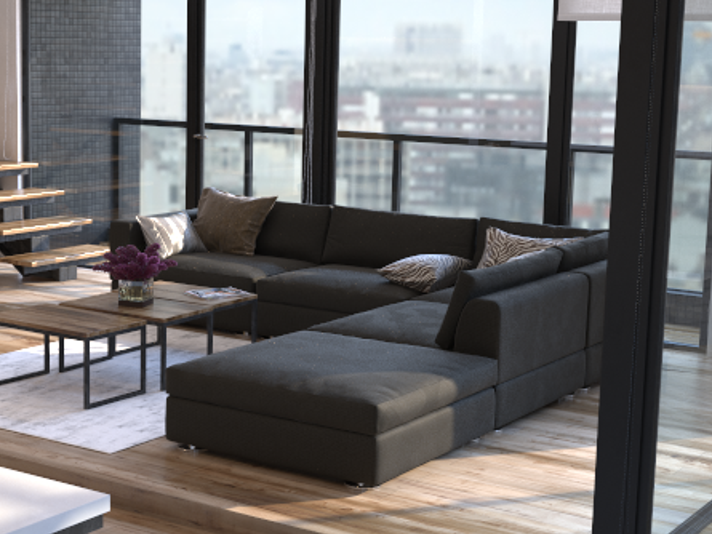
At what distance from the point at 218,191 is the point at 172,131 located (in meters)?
1.07

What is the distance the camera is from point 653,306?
166 inches

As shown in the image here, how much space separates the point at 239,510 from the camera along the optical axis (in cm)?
500

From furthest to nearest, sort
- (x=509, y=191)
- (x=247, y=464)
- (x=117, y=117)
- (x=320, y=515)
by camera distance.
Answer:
(x=117, y=117), (x=509, y=191), (x=247, y=464), (x=320, y=515)

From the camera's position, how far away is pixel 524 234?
25.5ft

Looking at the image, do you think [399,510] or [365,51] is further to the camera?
[365,51]

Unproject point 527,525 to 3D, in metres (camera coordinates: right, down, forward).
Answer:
(0.59, 0.90, 4.96)

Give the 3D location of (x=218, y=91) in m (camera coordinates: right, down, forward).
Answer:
(-0.92, -1.17, 9.45)

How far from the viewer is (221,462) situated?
5563 mm

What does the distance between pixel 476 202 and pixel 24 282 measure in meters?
3.16

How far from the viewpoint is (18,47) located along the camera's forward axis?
404 inches

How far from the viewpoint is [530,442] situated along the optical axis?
6013 millimetres

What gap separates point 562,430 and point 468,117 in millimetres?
2810

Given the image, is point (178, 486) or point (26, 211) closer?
point (178, 486)

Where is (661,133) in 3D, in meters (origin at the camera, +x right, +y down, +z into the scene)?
(0.88, -0.38, 4.14)

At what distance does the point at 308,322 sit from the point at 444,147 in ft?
5.22

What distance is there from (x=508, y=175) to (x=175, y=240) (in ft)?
6.56

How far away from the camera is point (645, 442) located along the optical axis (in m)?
4.28

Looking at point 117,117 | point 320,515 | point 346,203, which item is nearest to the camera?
point 320,515

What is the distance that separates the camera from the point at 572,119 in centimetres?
817

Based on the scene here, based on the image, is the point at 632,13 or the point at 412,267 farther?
the point at 412,267

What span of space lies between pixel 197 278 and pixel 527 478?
3085 mm

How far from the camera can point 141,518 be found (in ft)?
17.0
